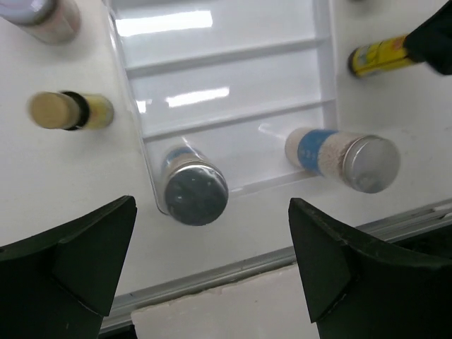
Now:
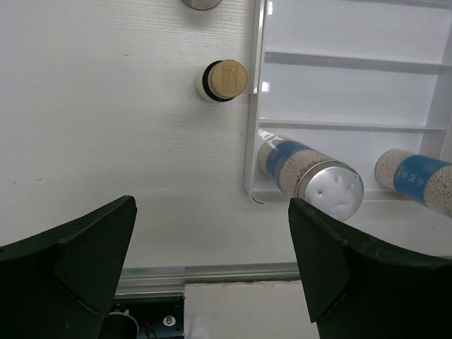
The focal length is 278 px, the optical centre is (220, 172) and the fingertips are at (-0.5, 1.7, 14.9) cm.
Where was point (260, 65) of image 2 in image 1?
[125, 83]
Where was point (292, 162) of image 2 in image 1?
[166, 170]
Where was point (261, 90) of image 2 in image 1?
[136, 106]
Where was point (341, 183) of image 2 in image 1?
[198, 183]
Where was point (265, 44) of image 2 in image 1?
[124, 62]
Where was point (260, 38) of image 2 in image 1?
[117, 58]
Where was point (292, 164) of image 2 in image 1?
[166, 172]
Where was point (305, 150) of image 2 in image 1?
[180, 155]
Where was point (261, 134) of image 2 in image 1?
[153, 148]
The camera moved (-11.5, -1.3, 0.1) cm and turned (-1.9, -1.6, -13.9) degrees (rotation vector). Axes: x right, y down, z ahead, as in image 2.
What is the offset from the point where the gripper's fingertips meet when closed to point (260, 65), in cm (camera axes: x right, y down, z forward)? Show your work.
In image 1: (125, 83)
Lens distortion: small
With the camera's turn undone = (125, 83) rotated by (1.9, 1.6, 13.9) degrees = (158, 54)
Disparity in x = 158 − 260 = -102 px
Pixels from centre = 158 − 220 = -62 px
Depth = (focal length × move right − pixels from centre × move ahead) ÷ disparity = (278 × (-11.5) − (-62) × 0.1) ÷ (-102) = (-3197 − (-6.2)) ÷ (-102) = -3190.8 ÷ (-102) = 31.3 cm
Right of the camera = (x − centre x) × depth ÷ focal length = (260 − 220) × 31.3 ÷ 278 = 4.5 cm
Down from the camera = (y − centre y) × depth ÷ focal length = (65 − 172) × 31.3 ÷ 278 = -12.0 cm
From the fingertips = (right, down, depth) − fingertips = (4.5, -12.0, 31.3) − (-0.5, 1.7, 14.9) = (5.0, -13.7, 16.4) cm
Would the fingertips close on that exact spot? no
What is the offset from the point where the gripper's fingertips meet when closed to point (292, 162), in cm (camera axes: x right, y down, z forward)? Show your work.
In image 1: (166, 170)
Lens distortion: small
With the camera's turn undone = (166, 170) rotated by (1.9, 1.6, 13.9) degrees = (177, 149)
Disparity in x = 177 − 292 = -115 px
Pixels from centre = 177 − 220 = -43 px
Depth = (focal length × move right − pixels from centre × move ahead) ÷ disparity = (278 × (-11.5) − (-43) × 0.1) ÷ (-115) = (-3197 − (-4.3)) ÷ (-115) = -3192.7 ÷ (-115) = 27.8 cm
Right of the camera = (x − centre x) × depth ÷ focal length = (292 − 220) × 27.8 ÷ 278 = 7.2 cm
Down from the camera = (y − centre y) × depth ÷ focal length = (162 − 172) × 27.8 ÷ 278 = -1.0 cm
From the fingertips = (right, down, depth) − fingertips = (7.2, -1.0, 27.8) − (-0.5, 1.7, 14.9) = (7.7, -2.7, 12.9) cm
Would the fingertips close on that exact spot? no
